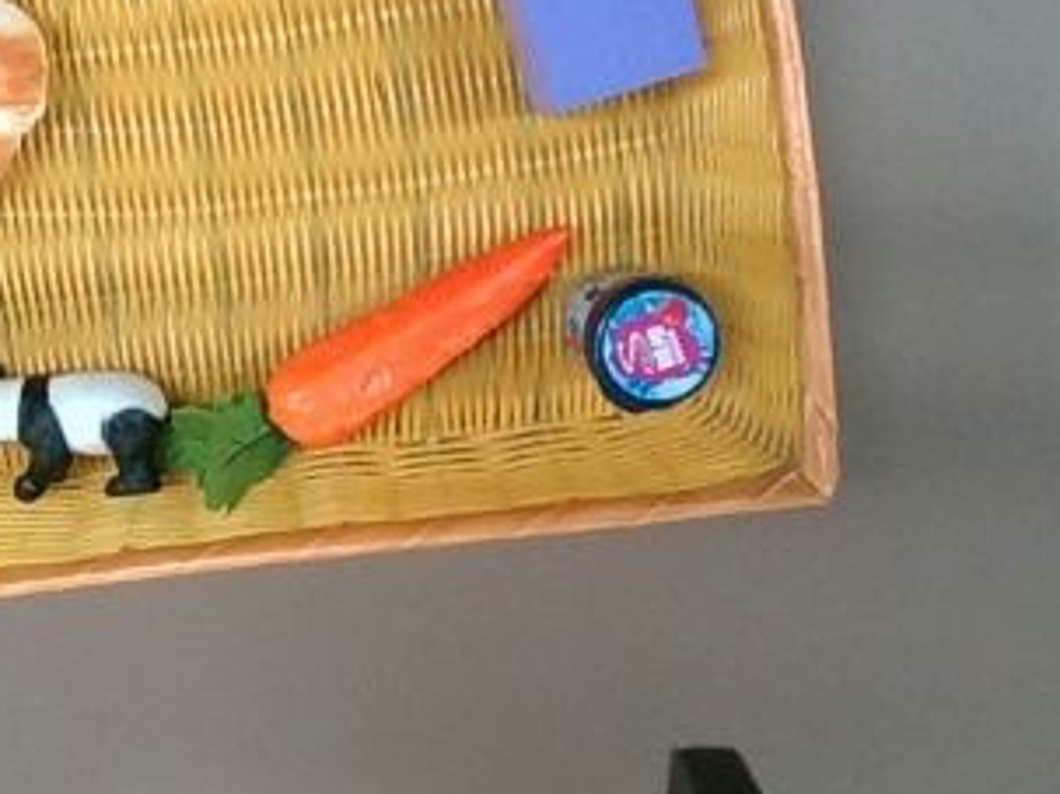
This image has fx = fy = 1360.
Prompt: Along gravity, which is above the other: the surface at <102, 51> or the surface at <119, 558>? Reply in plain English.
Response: It's the surface at <119, 558>.

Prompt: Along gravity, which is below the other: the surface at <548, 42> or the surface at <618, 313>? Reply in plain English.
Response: The surface at <548, 42> is lower.

